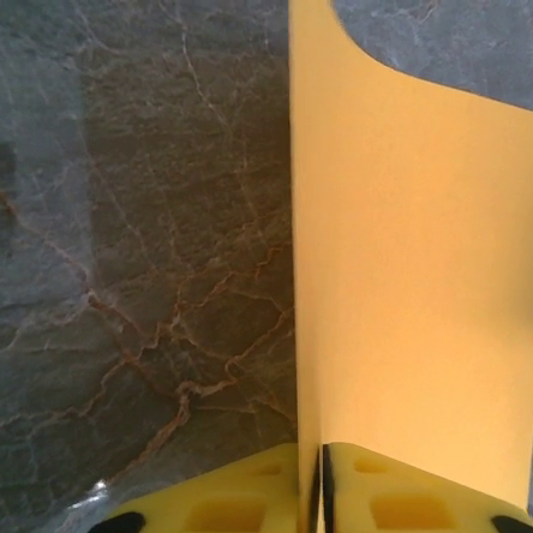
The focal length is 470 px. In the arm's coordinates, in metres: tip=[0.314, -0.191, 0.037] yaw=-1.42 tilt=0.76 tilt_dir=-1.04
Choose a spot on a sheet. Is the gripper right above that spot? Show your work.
Sheet: pixel (425, 276)
Where the gripper would land: (244, 418)
Offset right in the image ≈ 0.065 m
Offset up in the image ≈ 0.027 m
Image right, in the arm's axes = (cos(yaw), sin(yaw)) = (cos(-1.42), sin(-1.42)) = (0.150, -0.989)
Image up, in the arm's axes = (-sin(yaw), cos(yaw)) = (0.989, 0.150)
Move = offset right * image right + offset up * image up = 0.065 * (0.150, -0.989) + 0.027 * (0.989, 0.150) = (0.036, -0.060) m
New position = tip + move = (0.314, -0.191) + (0.036, -0.060) = (0.350, -0.251) m
Length of the move = sqrt(0.036^2 + (-0.060)^2) = 0.070 m
Lined up (within 0.02 m)? 0.070 >= 0.02, so no
